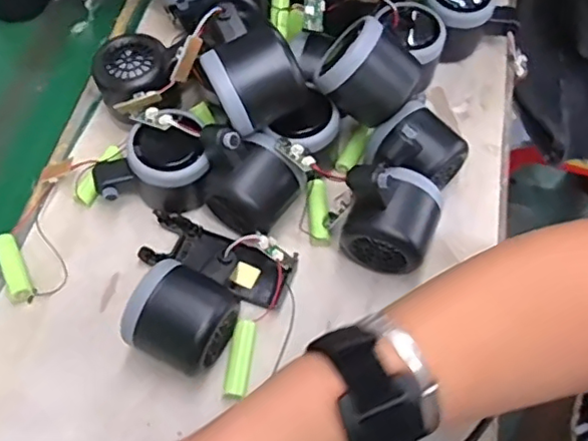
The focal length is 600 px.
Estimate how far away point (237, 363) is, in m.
0.377
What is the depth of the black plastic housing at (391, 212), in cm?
39.6
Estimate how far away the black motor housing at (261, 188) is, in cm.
40.8
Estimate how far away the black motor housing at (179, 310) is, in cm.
37.3
